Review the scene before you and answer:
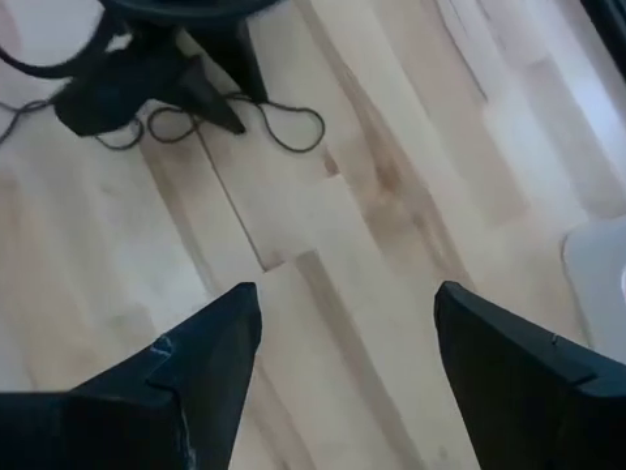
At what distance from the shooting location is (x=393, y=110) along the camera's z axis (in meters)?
0.35

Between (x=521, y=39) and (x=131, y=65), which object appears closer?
(x=131, y=65)

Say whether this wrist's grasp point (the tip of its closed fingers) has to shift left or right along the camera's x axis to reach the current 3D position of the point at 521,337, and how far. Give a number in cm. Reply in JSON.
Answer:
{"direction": "right", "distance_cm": 2.6}

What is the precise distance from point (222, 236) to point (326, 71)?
0.518 ft

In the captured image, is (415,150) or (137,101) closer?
(137,101)

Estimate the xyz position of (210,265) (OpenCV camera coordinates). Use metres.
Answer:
(-0.076, 0.023, 0.316)

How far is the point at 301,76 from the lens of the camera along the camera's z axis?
341 millimetres

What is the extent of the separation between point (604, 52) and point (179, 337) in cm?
45.3

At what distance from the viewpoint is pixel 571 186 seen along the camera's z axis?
1.170 feet

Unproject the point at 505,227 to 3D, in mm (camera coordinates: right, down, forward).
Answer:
(157, -6, 346)

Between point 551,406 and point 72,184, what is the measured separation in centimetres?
33.3

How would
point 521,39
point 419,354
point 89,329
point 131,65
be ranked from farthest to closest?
1. point 521,39
2. point 419,354
3. point 89,329
4. point 131,65

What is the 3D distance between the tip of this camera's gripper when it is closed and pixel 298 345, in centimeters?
21.8

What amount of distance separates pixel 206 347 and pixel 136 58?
0.21 meters

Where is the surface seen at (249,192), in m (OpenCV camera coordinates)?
(-0.048, -0.033, 0.326)

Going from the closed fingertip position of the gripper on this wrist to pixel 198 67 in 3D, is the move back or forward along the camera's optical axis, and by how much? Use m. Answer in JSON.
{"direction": "forward", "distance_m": 0.154}

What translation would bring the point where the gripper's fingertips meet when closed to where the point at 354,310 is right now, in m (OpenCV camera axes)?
(0.020, 0.039, 0.215)

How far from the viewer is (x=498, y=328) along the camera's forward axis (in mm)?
79

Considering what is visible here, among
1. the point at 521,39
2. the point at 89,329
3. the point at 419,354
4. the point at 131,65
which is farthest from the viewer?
the point at 521,39

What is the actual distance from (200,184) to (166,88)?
8.9 cm

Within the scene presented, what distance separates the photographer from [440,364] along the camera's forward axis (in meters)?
0.33

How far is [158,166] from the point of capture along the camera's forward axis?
1.051ft

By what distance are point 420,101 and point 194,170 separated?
0.19 meters

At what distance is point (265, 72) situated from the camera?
339 millimetres

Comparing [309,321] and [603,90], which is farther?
[603,90]

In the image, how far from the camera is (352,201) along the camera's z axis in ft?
1.10

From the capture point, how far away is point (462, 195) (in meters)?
0.34
